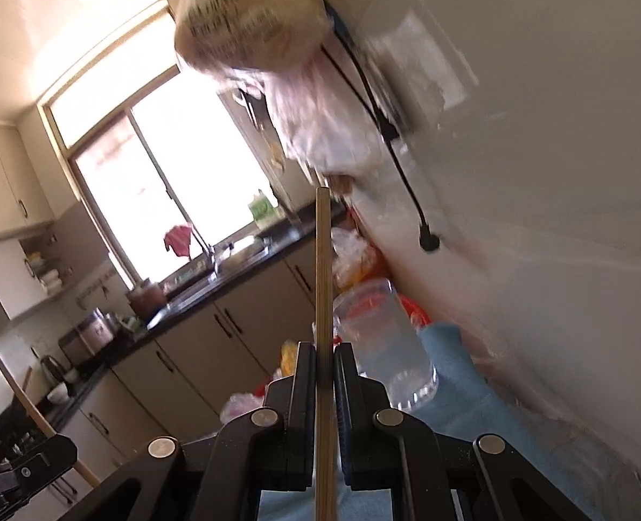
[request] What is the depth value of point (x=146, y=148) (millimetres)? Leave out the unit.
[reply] 1788
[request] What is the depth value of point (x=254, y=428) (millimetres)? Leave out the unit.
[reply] 77
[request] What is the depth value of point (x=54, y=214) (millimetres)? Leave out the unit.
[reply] 1684
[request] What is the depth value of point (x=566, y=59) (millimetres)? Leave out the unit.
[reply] 140
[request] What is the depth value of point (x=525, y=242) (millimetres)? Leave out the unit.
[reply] 316
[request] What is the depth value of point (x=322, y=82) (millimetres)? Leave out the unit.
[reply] 512
